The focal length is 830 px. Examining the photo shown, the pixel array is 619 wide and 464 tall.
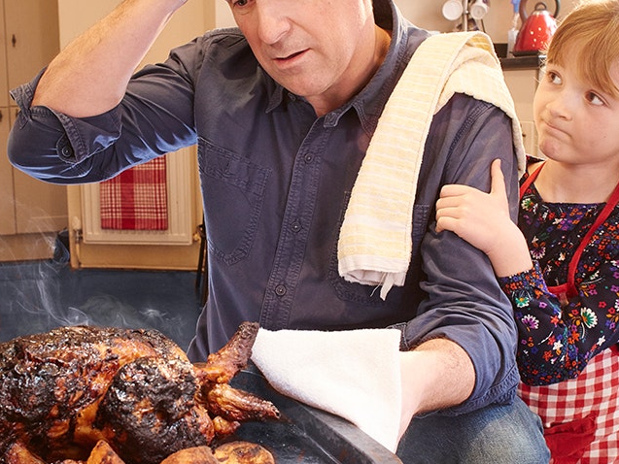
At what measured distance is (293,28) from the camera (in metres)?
1.09

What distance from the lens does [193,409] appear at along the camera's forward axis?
619mm

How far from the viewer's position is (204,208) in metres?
1.32

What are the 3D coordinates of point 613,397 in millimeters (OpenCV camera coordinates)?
(524, 285, 1467)

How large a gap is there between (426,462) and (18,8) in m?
4.46

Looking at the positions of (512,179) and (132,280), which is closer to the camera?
(512,179)

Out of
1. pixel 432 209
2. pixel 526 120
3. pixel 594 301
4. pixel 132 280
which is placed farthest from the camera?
pixel 132 280

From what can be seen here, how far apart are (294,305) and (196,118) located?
14.4 inches

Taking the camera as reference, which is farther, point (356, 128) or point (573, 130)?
point (573, 130)

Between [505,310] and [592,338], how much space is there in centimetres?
40

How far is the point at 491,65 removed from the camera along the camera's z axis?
120cm

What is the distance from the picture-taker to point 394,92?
1.16 m

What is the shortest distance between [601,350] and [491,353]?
578mm

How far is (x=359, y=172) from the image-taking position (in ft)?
3.75

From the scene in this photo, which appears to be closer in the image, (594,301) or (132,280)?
(594,301)

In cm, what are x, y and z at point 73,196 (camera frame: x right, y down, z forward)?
(-128, -19, 443)

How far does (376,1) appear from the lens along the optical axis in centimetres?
134

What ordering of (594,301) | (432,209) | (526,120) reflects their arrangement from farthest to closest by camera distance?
(526,120) > (594,301) > (432,209)

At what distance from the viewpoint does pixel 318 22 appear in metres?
1.10

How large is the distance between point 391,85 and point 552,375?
0.51 meters

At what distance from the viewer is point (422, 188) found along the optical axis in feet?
3.78

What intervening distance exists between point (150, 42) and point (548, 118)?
2.42 feet

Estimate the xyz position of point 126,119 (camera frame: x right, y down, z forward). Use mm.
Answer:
(-295, -181, 1312)
